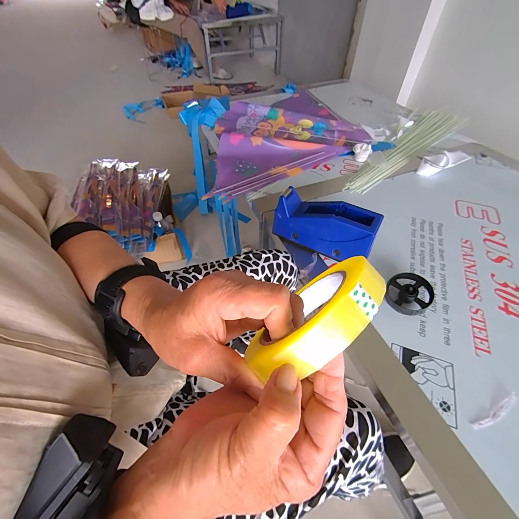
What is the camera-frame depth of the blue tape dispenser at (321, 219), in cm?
53.5
